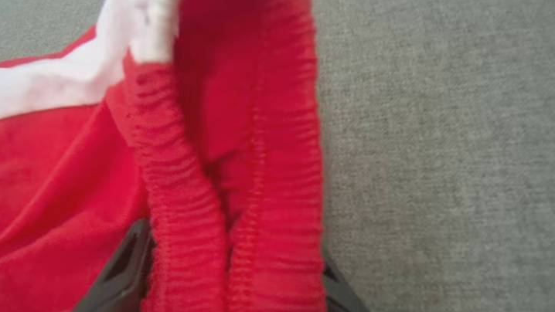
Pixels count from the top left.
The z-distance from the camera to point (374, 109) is 10.9 centimetres.
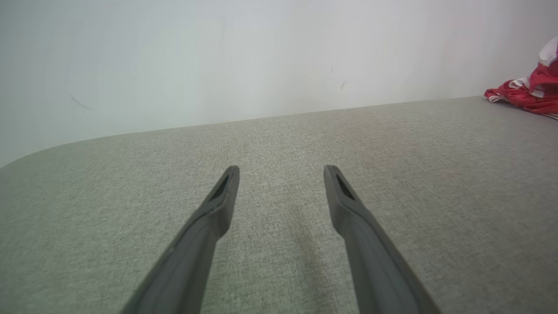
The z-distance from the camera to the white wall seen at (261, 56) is 42.4 centimetres.
